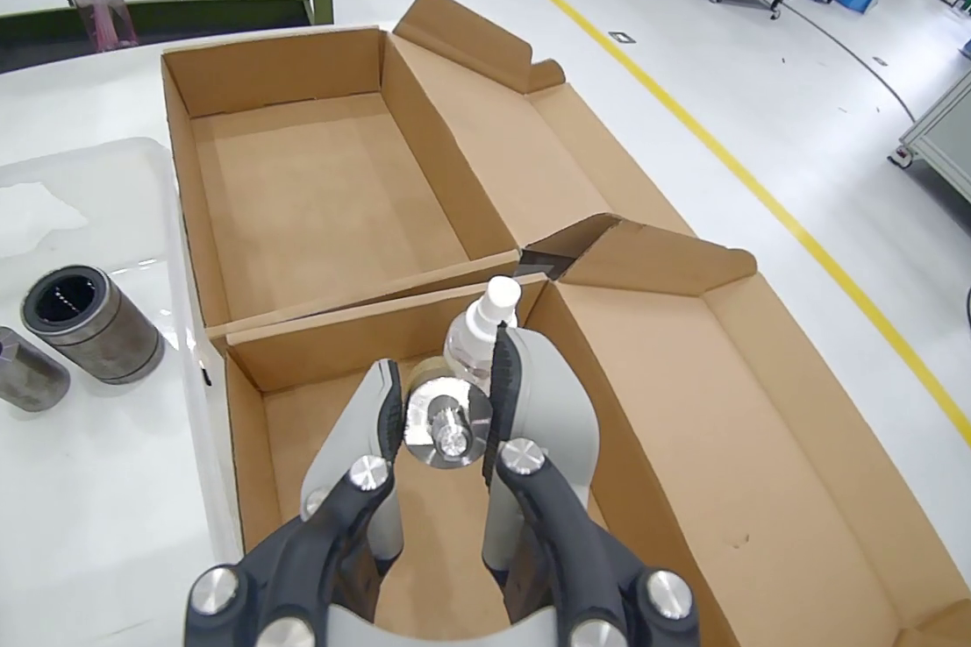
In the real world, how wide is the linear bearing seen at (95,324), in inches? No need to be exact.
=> 2 inches.
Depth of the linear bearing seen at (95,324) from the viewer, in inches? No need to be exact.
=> 9 inches.
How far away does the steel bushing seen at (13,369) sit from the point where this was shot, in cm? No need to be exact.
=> 24 centimetres.
